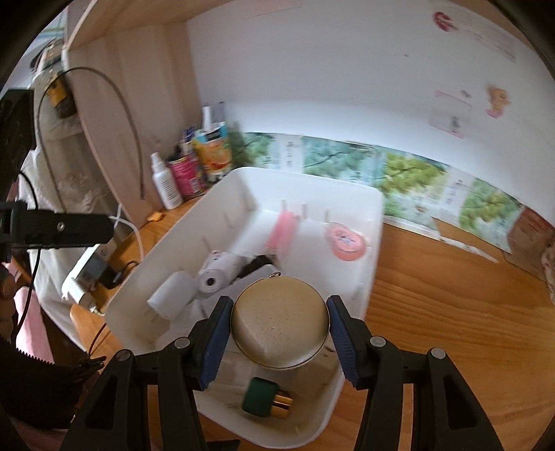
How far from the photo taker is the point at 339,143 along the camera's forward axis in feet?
1.22

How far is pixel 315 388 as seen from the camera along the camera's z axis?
16.0cm

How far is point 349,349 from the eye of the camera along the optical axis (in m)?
0.08

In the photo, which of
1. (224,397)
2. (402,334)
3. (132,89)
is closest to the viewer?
(224,397)

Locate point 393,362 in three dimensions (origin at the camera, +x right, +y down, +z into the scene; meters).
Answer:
(0.042, 0.043, 0.063)

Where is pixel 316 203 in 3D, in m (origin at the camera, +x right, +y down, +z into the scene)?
(0.055, -0.066, 0.330)

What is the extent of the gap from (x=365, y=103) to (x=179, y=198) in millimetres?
427

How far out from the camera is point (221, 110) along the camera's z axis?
423 millimetres

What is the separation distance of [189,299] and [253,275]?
0.276 ft

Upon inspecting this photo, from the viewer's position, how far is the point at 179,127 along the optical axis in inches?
15.94

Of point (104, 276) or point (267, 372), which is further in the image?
point (104, 276)

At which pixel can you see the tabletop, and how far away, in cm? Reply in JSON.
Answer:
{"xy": [450, 312], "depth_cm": 21.8}

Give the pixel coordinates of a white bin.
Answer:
(360,294)

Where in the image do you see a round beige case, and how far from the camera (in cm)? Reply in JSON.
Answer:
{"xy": [279, 320], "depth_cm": 10.4}

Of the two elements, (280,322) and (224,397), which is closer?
(280,322)

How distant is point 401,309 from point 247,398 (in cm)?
21.1

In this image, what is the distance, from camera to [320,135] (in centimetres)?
38.1

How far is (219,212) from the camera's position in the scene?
32.8cm

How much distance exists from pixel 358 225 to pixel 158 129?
444 millimetres

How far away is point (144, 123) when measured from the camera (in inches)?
12.60
